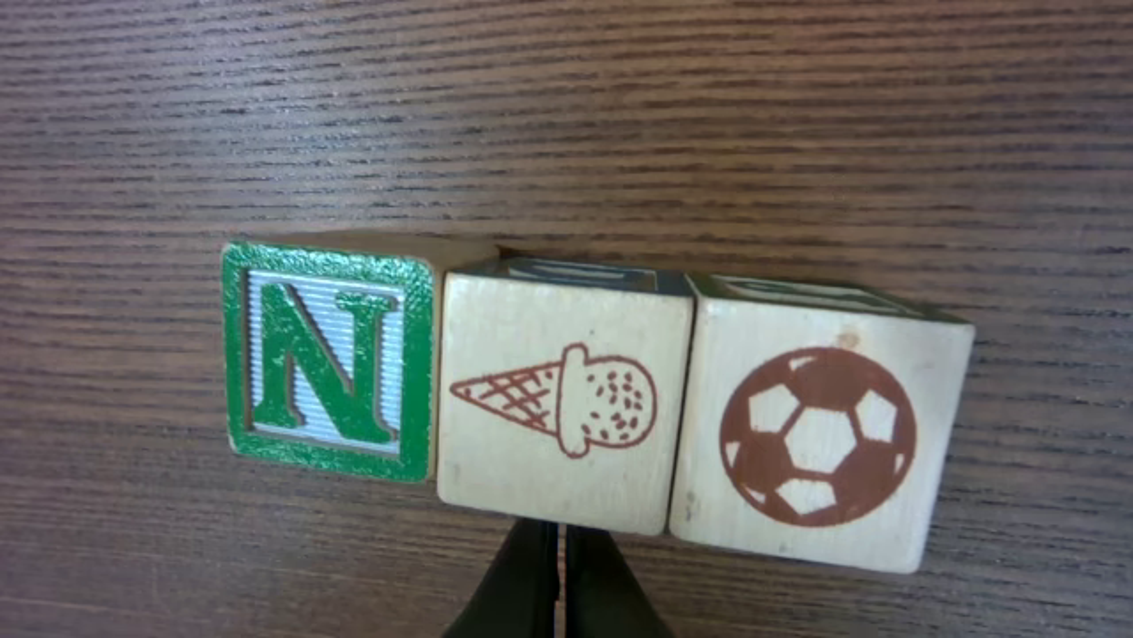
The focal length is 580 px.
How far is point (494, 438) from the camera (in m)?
0.072
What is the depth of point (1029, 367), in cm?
8.9
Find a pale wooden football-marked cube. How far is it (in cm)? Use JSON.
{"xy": [827, 365], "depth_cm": 6.3}
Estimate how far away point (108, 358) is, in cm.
11.7
